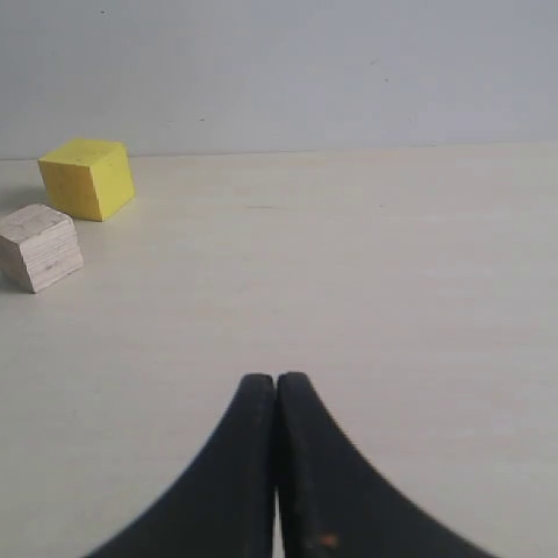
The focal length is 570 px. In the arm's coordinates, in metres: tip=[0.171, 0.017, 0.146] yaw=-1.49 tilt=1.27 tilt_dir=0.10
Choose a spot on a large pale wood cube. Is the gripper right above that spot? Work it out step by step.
Large pale wood cube: pixel (33, 241)
Spot straight below the gripper: below the image
Gap right in the image ≈ -0.190 m
Gap up in the image ≈ 0.295 m
Image right, in the arm's axes = (cos(yaw), sin(yaw)) = (cos(-1.49), sin(-1.49)) = (0.081, -0.997)
Image up, in the arm's axes = (-sin(yaw), cos(yaw)) = (0.997, 0.081)
Move = gap right × image right + gap up × image up = -0.190 × (0.081, -0.997) + 0.295 × (0.997, 0.081) = (0.279, 0.213) m
Target = tip + move = (0.171, 0.017) + (0.279, 0.213) = (0.450, 0.230) m
Distance to move = √(0.279² + 0.213²) = 0.351 m
Lined up (within 0.02 m)? 0.351 ≥ 0.02, so no
